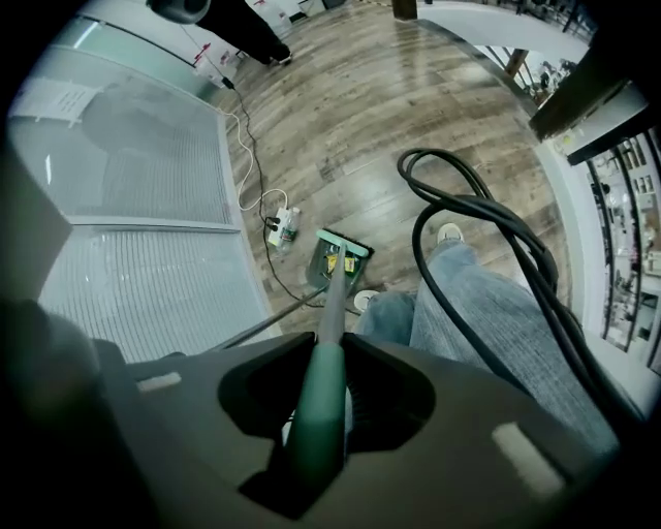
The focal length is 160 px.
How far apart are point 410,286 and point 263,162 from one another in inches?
44.28

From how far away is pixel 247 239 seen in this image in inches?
38.14

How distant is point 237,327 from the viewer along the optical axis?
719 mm

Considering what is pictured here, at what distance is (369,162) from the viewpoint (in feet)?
2.20

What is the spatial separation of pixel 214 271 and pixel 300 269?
18.38 inches

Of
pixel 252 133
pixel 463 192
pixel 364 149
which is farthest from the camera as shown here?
pixel 252 133

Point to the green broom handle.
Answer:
(316, 413)

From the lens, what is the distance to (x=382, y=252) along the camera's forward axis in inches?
27.14

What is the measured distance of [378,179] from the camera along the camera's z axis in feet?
2.18

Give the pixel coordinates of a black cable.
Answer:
(490, 210)

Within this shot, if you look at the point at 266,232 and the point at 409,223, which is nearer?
the point at 409,223

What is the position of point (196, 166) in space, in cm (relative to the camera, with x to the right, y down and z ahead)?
(-88.7, -61.4, 75.4)

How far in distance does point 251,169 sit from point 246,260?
0.63m

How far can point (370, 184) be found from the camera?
68.0 centimetres

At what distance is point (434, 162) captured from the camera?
567mm

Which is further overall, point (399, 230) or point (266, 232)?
point (266, 232)

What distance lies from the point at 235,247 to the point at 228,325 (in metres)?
0.48

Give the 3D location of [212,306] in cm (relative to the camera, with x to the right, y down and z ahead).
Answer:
(-58.0, 22.8, 64.3)

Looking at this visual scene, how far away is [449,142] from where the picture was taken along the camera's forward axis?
1.721ft
